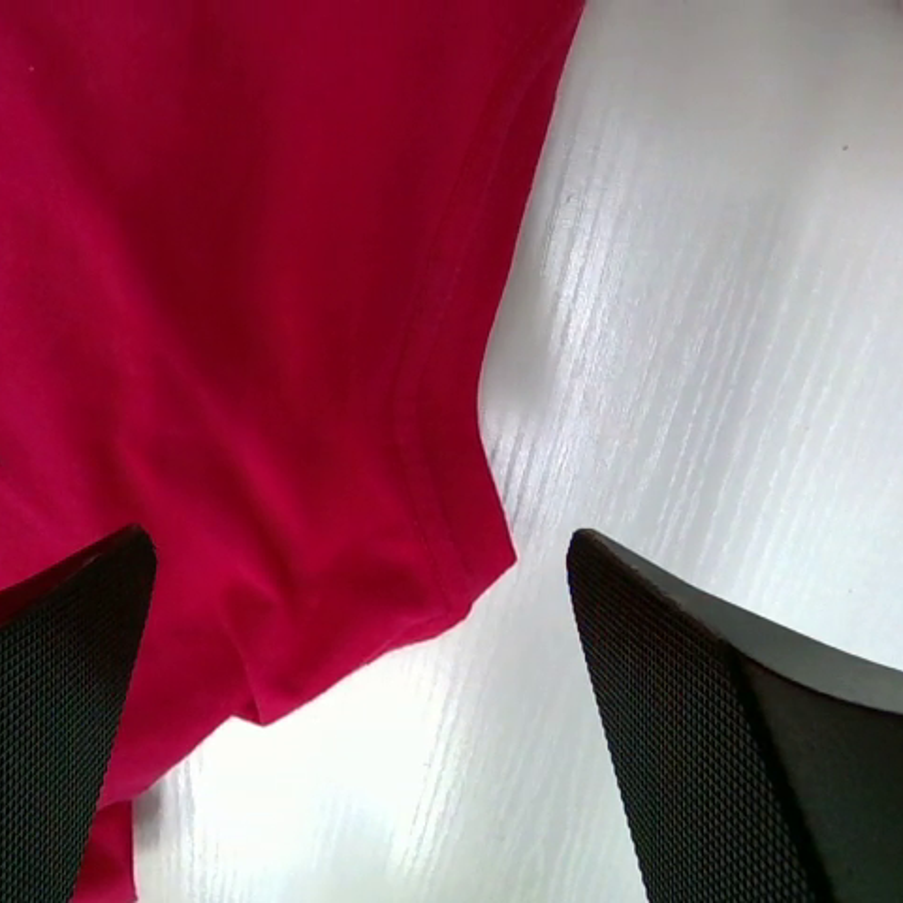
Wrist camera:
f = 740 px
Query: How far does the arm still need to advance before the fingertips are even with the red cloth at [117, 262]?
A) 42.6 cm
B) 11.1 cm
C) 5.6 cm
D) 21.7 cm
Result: C
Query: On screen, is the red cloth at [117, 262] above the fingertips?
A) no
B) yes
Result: B
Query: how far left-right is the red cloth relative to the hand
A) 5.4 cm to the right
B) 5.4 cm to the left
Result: B
